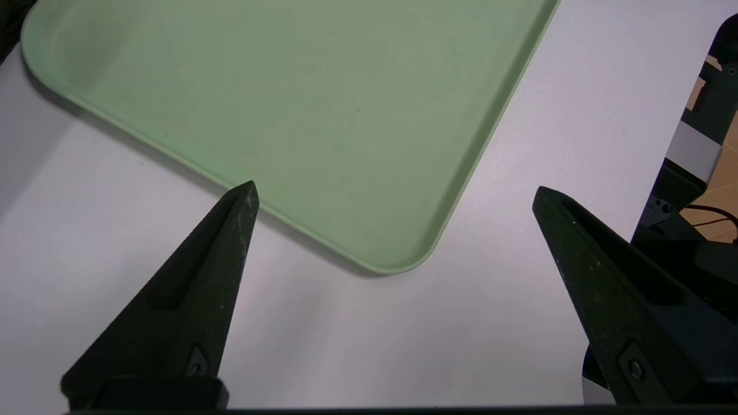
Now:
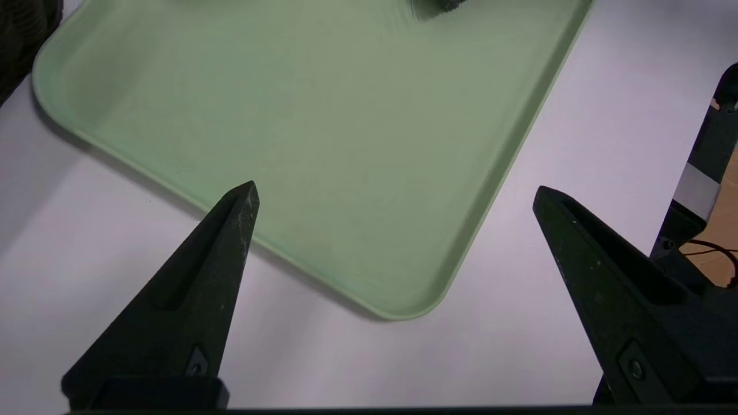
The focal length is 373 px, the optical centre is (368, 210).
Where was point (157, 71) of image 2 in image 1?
[145, 36]
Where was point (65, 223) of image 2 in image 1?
[61, 186]
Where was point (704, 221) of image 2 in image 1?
[705, 184]
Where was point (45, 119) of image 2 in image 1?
[37, 85]
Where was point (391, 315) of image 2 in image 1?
[383, 270]
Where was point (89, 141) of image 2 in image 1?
[80, 105]
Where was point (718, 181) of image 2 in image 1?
[720, 143]
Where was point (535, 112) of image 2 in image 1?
[524, 68]
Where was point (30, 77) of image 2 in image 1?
[19, 44]
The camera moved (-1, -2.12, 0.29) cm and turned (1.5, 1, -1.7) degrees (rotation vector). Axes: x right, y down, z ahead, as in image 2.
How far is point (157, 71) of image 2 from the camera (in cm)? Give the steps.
In image 1: (145, 36)
Lens distortion: small
Corrected for the turn = (145, 36) rotated by (-1.5, -1, 1.7) degrees = (144, 39)
Shift in y = 39 - 71 = -32 px
Pixels from centre = 39 - 210 = -171 px
Depth = (focal length * move down - pixels from centre * move ahead) / shift = (373 * (-2.12) - (-171) * 0.29) / (-32) = (-790.76 - (-49.59)) / (-32) = -741.17 / (-32) = 23.2 cm
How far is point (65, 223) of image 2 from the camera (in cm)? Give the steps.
In image 1: (61, 186)
Lens distortion: small
Corrected for the turn = (61, 186) rotated by (-1.5, -1, 1.7) degrees = (51, 186)
Shift in y = 186 - 223 = -37 px
Pixels from centre = 186 - 210 = -24 px
Depth = (focal length * move down - pixels from centre * move ahead) / shift = (373 * (-2.12) - (-24) * 0.29) / (-37) = (-790.76 - (-6.96)) / (-37) = -783.8 / (-37) = 21.2 cm
